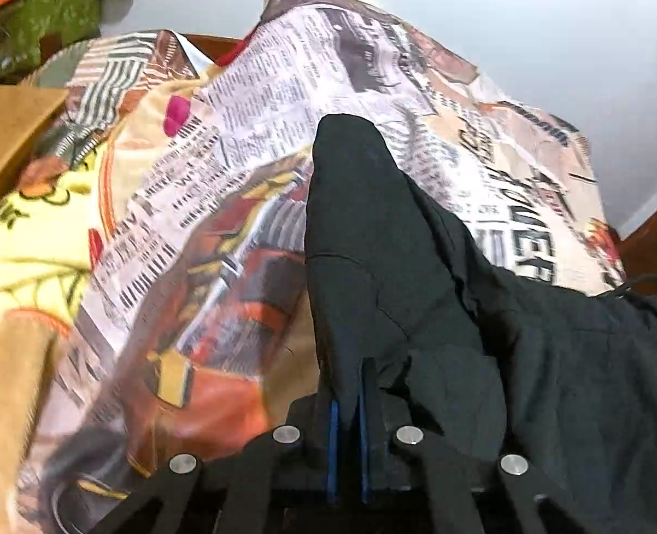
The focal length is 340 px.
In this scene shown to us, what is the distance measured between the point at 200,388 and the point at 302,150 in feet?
0.789

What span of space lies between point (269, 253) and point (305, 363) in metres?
0.094

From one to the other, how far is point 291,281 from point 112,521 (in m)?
0.223

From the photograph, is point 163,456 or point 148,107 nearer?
point 163,456

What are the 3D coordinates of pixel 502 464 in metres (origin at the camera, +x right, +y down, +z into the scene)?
(0.040, 0.046, 0.061)

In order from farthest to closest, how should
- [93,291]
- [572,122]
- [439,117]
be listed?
[572,122]
[439,117]
[93,291]

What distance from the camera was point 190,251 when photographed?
25.2 centimetres

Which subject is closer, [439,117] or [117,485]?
[117,485]

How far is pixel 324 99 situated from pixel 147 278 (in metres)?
0.248

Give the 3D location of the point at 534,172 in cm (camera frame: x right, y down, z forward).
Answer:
(34.3, -16.4, 47.3)

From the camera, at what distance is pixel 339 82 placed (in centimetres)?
34.3

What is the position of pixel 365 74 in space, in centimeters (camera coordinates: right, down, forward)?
(4.2, -24.1, 37.1)

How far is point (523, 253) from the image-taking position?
26.0cm

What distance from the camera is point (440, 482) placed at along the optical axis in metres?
0.058

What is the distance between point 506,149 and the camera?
45.7cm

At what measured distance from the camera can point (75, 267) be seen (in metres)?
0.199

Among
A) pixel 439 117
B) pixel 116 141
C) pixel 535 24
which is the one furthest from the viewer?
pixel 535 24

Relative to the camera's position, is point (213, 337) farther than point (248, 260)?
No

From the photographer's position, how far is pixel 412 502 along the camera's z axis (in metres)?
0.061

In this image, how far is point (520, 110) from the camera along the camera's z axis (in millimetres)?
493

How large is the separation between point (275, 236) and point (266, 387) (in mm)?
125

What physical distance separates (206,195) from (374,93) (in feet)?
0.767

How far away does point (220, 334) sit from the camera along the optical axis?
227mm
